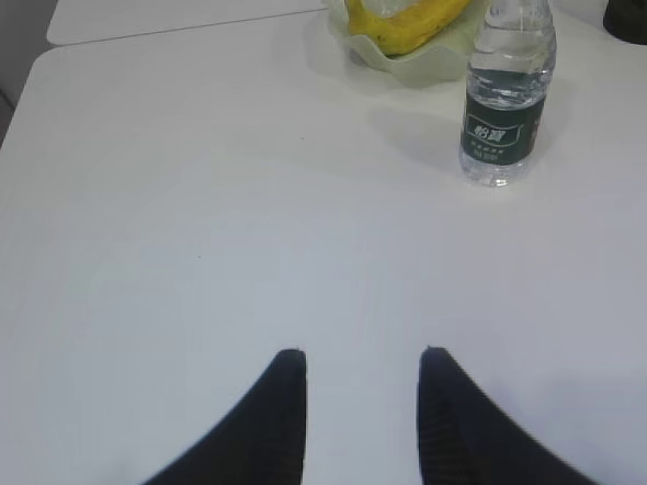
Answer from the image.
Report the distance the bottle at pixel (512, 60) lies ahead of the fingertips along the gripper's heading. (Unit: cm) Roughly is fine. 29
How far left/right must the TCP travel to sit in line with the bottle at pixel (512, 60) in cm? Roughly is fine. 10 to the right
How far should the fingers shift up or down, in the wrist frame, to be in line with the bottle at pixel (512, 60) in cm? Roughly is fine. 6 up
